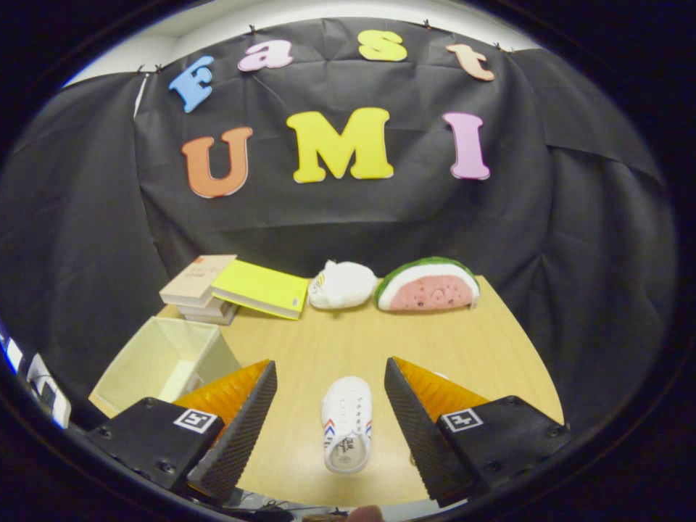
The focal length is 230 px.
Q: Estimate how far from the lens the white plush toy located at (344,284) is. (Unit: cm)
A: 61.2 centimetres
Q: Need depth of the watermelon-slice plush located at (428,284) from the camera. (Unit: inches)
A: 22.4 inches
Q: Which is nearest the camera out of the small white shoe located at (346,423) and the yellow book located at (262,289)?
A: the small white shoe
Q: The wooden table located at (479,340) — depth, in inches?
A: 17.9 inches
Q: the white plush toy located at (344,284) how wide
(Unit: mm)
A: 181 millimetres
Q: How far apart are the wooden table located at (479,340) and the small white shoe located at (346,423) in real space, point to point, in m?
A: 0.385 metres
